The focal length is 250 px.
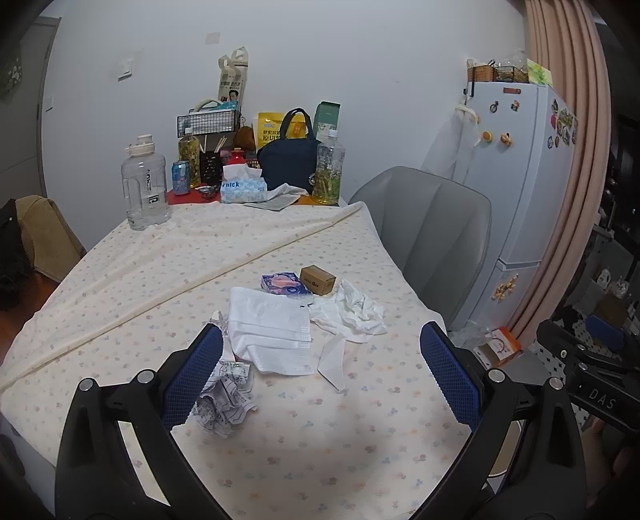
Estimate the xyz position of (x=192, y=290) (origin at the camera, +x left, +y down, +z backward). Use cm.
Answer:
(19.6, 5.3, -34.0)

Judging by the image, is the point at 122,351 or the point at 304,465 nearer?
the point at 304,465

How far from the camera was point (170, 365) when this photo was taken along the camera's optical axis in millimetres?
70

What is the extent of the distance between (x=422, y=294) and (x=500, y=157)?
798 millimetres

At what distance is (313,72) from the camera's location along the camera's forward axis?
87.7 centimetres

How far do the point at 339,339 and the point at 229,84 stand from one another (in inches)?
40.48

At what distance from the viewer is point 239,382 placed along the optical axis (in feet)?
0.645

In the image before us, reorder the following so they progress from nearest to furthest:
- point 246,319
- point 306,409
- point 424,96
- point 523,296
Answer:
point 306,409 → point 246,319 → point 424,96 → point 523,296

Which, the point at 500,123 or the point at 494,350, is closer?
the point at 500,123

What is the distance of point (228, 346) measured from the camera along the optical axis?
232 mm

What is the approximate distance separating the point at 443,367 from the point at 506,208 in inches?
45.04

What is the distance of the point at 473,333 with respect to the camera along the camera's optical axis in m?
0.964

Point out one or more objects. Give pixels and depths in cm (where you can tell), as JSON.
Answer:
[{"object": "white face mask", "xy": [272, 332], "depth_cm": 25.1}, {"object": "little brown box", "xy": [318, 280], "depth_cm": 35.8}, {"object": "small tissue packet", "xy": [284, 284], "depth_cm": 35.0}, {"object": "tissue box", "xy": [242, 188], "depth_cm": 66.4}, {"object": "crumpled printed paper", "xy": [224, 404]}, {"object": "bench", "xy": [120, 280], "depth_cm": 32.3}]

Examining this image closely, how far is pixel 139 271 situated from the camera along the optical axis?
0.355m

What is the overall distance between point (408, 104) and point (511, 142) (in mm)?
541

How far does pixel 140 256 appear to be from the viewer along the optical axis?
1.209 feet

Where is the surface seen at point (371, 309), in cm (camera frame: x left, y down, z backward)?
(-6.9, 7.2, -32.2)

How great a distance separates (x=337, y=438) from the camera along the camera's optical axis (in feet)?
0.602
